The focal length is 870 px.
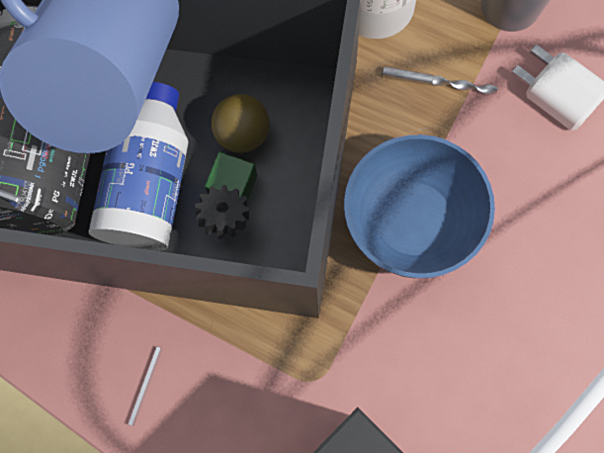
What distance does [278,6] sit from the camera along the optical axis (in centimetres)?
58.6

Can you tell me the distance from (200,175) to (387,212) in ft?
0.466

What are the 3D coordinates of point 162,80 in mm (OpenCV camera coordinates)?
(-108, -114, 671)

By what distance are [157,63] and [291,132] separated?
5.70 inches

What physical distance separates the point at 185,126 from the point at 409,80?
6.86 inches

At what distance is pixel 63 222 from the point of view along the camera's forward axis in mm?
592

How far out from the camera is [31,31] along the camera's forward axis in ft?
1.599

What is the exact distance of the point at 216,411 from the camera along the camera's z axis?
609 mm

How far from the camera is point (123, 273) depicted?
0.565 metres

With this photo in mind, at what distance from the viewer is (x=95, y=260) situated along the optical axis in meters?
0.534

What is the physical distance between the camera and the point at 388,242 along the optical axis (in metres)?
0.632

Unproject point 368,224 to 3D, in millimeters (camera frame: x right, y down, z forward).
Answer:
(48, -2, 630)

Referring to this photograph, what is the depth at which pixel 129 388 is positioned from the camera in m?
0.615

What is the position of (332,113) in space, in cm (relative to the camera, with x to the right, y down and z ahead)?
(1.9, -7.0, 53.5)

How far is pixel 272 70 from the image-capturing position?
26.37 inches
